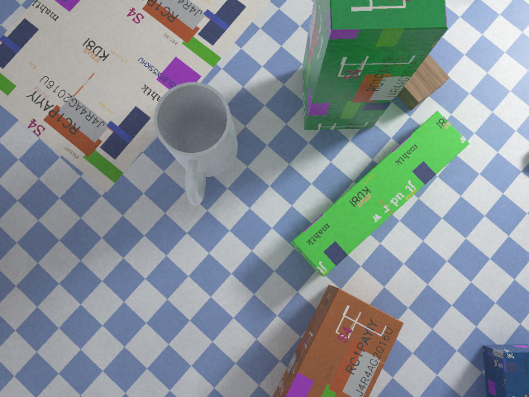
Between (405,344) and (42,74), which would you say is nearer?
(405,344)

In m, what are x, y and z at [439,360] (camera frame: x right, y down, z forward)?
(0.177, 0.163, 0.464)

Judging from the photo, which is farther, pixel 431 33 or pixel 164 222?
pixel 164 222

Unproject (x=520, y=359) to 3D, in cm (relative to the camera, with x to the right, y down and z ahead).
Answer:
(23.7, 14.9, 42.6)

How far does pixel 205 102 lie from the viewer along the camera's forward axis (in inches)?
17.73

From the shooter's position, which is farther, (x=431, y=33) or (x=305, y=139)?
(x=305, y=139)

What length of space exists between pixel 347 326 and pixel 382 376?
0.100 m

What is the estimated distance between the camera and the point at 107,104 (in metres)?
0.505

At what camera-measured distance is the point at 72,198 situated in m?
0.491

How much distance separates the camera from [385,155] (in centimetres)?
49.4

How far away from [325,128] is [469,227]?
18.4 centimetres

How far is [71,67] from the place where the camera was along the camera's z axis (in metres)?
0.511

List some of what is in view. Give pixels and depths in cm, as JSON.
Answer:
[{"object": "box", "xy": [364, 57], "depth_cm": 32.4}]

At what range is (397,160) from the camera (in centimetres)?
45.7

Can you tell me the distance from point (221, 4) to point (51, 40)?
19.4 centimetres

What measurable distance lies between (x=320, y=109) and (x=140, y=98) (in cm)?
20.4

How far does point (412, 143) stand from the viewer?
0.459 m

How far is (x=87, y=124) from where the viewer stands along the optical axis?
502 millimetres
